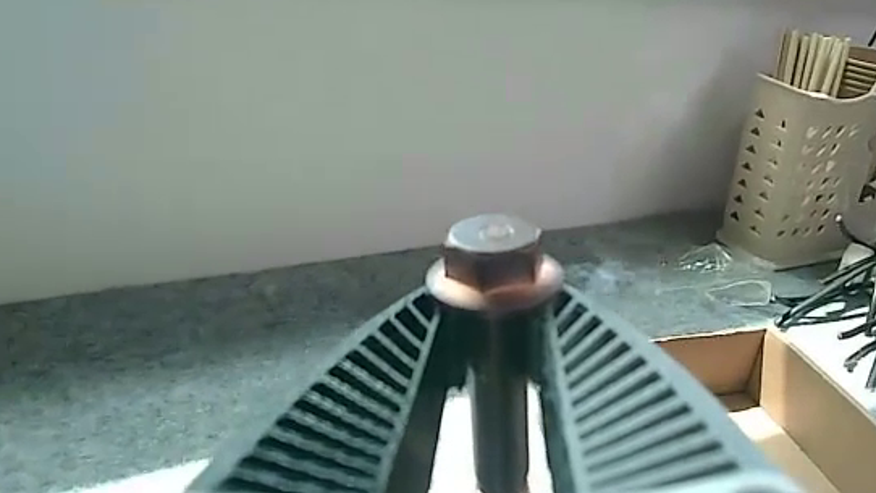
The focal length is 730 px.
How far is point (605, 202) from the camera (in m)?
0.666
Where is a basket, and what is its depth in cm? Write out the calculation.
Position in the image: (820, 155)
Endpoints: (792, 265), (837, 99)
Size in the image = sqrt((837 - 792)**2 + (265 - 99)**2) = 172 px
Actual size ~ 15.2 cm
Distance = focal length * actual size / size in the image = 730 * 15.2 / 172 = 64.5 cm
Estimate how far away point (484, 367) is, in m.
0.115
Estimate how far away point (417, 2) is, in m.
0.504
